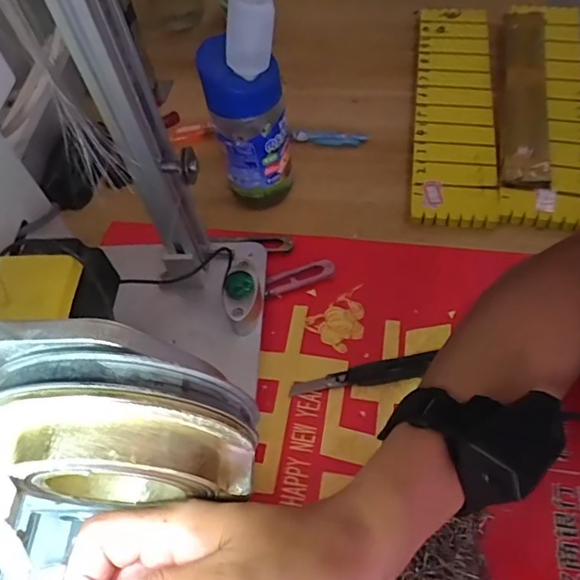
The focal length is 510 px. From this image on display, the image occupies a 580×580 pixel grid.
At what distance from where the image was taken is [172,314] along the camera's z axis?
0.429 meters

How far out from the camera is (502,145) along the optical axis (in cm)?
51.4

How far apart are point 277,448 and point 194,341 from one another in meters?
0.109

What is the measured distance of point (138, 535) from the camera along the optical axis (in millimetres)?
223

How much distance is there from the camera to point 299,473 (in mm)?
370

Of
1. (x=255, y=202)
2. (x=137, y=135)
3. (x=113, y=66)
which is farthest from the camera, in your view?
(x=255, y=202)

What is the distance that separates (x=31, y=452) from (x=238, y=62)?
12.48 inches

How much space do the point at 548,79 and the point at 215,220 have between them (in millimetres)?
400

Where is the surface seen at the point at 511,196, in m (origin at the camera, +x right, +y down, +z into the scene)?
(0.209, -0.088, 0.479)

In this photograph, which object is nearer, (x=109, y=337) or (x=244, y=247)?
(x=109, y=337)

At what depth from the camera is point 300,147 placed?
55.2cm

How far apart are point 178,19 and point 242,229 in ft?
1.225

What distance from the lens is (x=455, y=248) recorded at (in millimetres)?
471

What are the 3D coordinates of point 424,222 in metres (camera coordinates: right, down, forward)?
(0.127, -0.063, 0.483)

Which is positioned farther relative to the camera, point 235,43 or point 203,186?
point 203,186

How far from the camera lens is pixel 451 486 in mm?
273

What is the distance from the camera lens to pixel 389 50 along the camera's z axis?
0.630m

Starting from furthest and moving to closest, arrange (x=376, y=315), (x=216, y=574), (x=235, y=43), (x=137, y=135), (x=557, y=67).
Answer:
1. (x=557, y=67)
2. (x=376, y=315)
3. (x=235, y=43)
4. (x=137, y=135)
5. (x=216, y=574)

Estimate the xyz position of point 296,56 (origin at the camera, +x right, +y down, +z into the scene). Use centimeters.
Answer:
(0.9, -28.2, 62.8)

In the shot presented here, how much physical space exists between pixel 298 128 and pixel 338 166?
0.064 metres

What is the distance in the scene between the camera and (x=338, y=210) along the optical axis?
0.510 metres

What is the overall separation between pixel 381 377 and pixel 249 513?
7.99 inches
